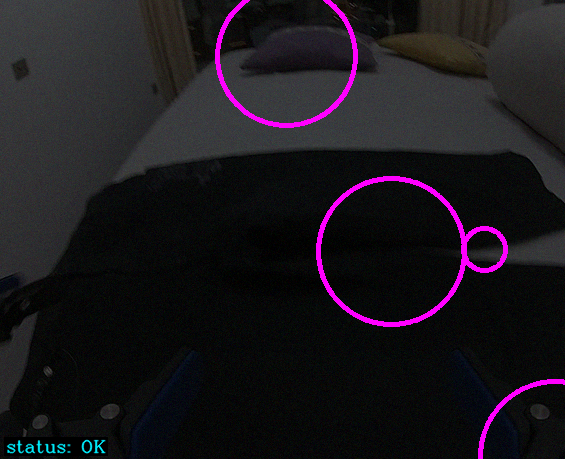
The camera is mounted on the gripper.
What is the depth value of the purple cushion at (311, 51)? 0.902 metres.
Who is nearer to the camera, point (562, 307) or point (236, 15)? Point (562, 307).
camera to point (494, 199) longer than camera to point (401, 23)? No.
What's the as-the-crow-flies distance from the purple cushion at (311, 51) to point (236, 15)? 3.004 metres.
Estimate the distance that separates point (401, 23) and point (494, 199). 3.311 metres.
